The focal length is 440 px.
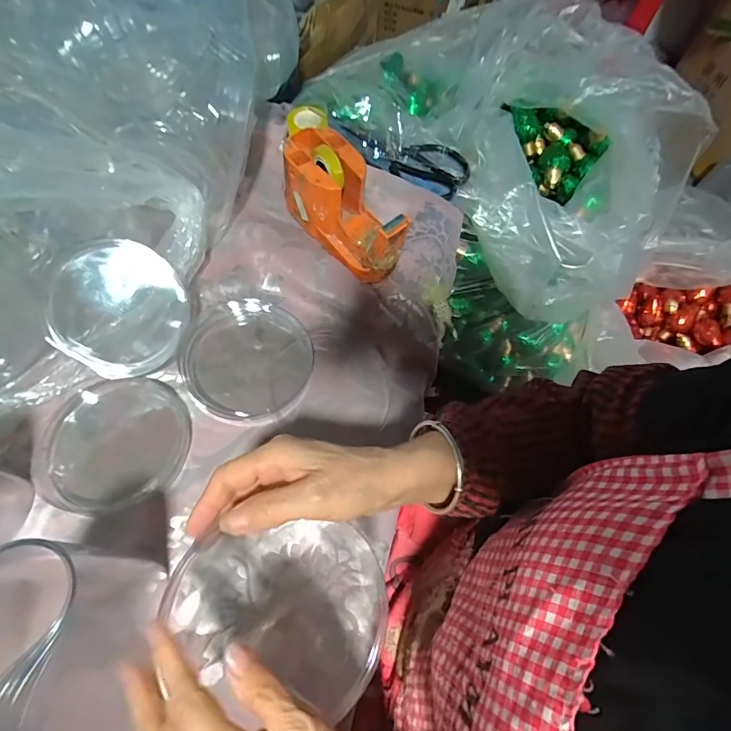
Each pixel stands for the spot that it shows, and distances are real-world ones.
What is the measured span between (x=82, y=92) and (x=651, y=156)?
35.51 inches

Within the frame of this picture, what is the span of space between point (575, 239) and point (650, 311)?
56.2 centimetres

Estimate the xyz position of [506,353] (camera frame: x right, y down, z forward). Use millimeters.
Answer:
(258, -21, 797)

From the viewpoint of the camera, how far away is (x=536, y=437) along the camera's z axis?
1.058 feet

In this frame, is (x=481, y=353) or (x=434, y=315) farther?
(x=481, y=353)

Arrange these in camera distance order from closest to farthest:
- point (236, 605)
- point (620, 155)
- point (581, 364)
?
1. point (236, 605)
2. point (620, 155)
3. point (581, 364)

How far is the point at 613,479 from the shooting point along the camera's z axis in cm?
24.8

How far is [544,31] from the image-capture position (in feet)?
2.472

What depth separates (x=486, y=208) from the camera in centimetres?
57.3

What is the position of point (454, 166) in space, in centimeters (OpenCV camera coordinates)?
(12.2, -27.0, 59.4)

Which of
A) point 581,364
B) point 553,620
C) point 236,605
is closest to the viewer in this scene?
point 553,620

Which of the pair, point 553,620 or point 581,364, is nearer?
point 553,620

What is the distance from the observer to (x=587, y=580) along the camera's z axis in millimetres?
207

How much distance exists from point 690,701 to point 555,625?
0.197 feet

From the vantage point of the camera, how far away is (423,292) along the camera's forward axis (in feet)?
1.553

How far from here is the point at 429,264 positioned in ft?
1.621

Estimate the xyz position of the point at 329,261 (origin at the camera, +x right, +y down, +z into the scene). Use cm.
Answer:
(-4.0, -11.7, 49.2)

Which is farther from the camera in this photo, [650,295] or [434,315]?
[650,295]

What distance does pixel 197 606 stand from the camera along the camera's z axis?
0.364 m

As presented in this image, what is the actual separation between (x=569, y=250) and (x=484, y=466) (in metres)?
0.450

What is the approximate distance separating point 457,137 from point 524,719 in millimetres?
636

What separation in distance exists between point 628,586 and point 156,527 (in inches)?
14.51

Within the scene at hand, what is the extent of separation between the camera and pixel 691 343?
1.017 meters
